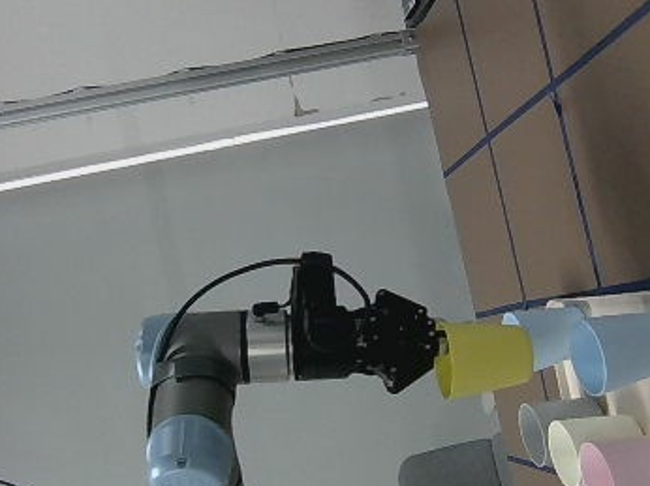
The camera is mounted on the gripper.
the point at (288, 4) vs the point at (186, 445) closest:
the point at (186, 445)
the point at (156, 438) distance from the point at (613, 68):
56 centimeters
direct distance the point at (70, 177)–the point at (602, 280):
202 centimeters
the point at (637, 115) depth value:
84 centimeters
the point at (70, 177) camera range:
266 centimeters
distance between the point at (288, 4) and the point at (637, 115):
209 centimeters
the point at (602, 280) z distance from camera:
97 centimeters
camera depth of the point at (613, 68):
87 centimeters
